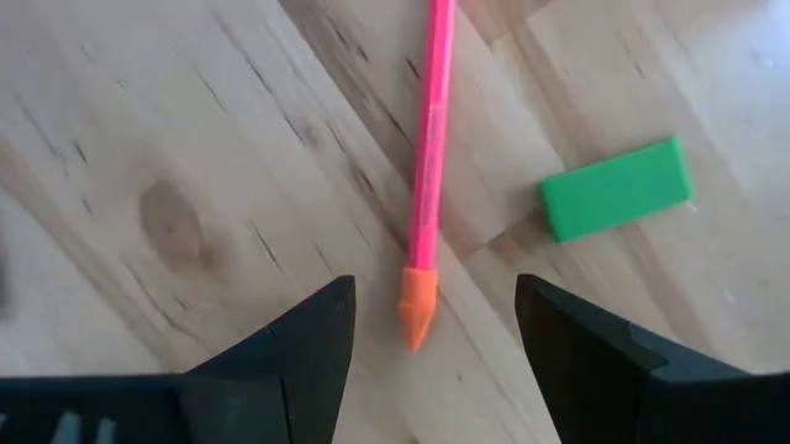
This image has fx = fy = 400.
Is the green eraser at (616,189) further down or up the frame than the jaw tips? up
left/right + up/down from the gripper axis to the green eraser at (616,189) right: 5.3 centimeters, up: 2.3 centimeters
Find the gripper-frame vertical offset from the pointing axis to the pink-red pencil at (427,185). up: 2.4 centimeters
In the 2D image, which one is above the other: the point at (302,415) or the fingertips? the fingertips
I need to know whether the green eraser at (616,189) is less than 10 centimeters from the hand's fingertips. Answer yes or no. yes
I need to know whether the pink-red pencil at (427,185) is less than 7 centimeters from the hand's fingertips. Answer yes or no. yes
